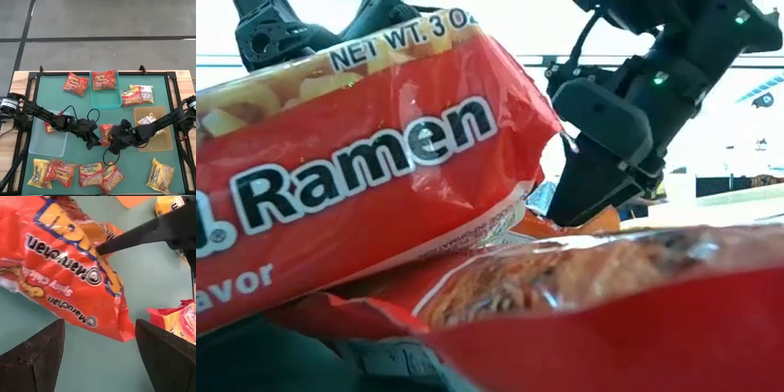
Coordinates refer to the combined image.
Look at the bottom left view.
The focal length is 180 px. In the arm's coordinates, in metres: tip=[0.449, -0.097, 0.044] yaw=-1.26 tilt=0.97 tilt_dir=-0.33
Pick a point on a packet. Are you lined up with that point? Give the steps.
Packet: pixel (123, 334)
Spot straight below the gripper: (100, 326)
Error right in the picture ~ 0.017 m
Error up in the picture ~ -0.003 m
Picture right, in the arm's axes = (cos(yaw), sin(yaw)) = (cos(-1.26), sin(-1.26)) = (0.306, -0.952)
Picture up, in the arm's axes = (-sin(yaw), cos(yaw)) = (0.952, 0.306)
Move = error right * picture right + error up * picture up = 0.017 * (0.306, -0.952) + (-0.003) * (0.952, 0.306) = (0.002, -0.017) m
Goal = tip + move = (0.449, -0.097) + (0.002, -0.017) = (0.451, -0.114) m
Distance to move = sqrt(0.002**2 + (-0.017)**2) = 0.017 m
Lined up (within 0.02 m)? 0.017 < 0.02, so yes
